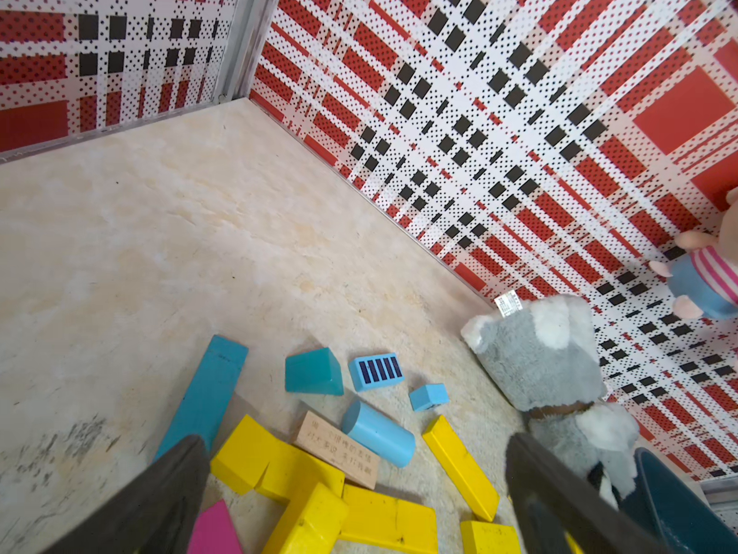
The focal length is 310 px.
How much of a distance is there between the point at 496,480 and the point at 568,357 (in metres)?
0.159

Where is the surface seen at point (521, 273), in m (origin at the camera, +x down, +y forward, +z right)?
(-0.005, 0.598, 0.284)

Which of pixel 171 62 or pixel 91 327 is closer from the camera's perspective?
pixel 91 327

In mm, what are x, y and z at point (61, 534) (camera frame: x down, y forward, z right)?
(124, 153, -158)

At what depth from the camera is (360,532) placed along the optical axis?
0.739ft

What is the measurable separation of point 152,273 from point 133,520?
23.5 centimetres

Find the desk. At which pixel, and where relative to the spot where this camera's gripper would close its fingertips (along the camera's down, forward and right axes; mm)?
[99, 241], offset (-77, 145, -214)

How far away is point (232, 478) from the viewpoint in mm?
194

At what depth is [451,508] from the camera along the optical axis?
0.300 meters

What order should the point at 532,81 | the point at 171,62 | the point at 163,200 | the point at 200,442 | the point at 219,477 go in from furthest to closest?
the point at 532,81 > the point at 171,62 > the point at 163,200 > the point at 219,477 > the point at 200,442

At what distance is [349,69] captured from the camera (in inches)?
18.60

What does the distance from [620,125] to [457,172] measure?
213 mm

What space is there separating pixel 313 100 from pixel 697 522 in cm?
82.9

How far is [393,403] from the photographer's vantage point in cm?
32.6

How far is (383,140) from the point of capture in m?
0.523

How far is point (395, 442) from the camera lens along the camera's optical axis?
269 millimetres

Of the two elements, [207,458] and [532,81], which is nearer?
[207,458]

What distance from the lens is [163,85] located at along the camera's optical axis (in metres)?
0.398
